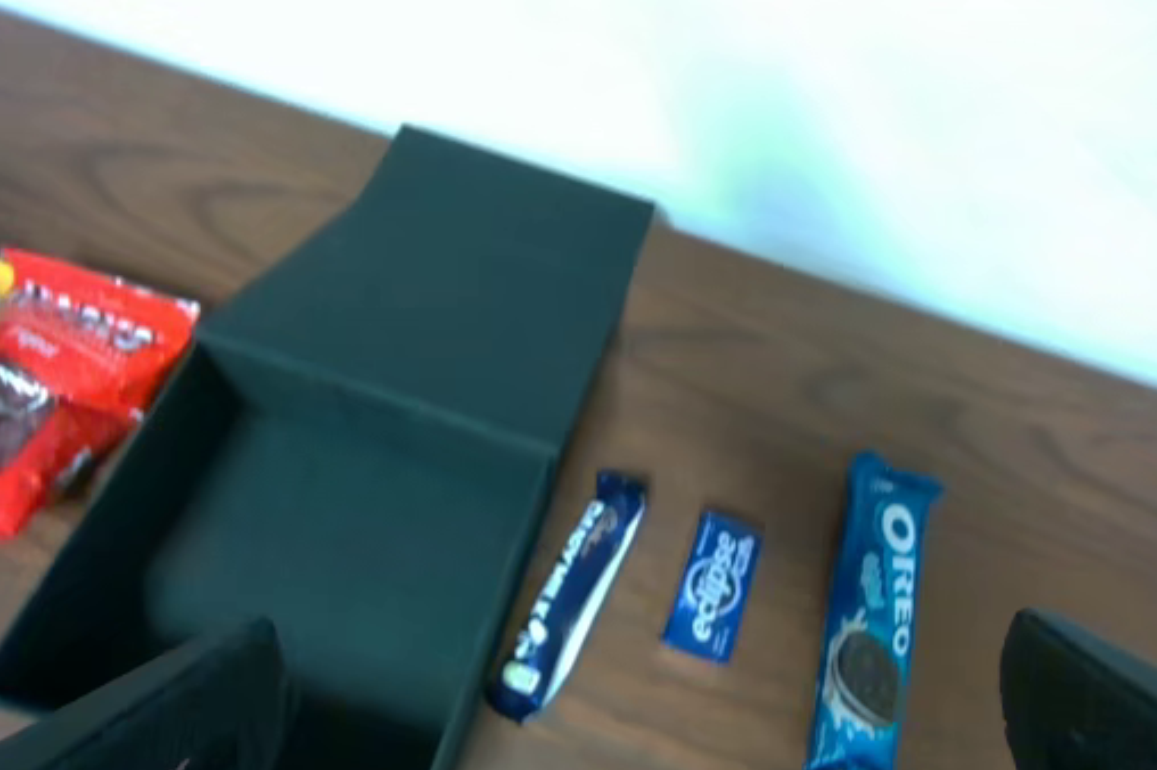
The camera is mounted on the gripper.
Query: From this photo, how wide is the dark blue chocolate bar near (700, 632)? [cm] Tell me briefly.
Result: 3.6 cm
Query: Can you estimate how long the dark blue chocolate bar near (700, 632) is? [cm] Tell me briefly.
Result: Around 7.9 cm long.
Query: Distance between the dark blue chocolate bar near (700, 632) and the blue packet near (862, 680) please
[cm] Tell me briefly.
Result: Estimated: 8.9 cm.
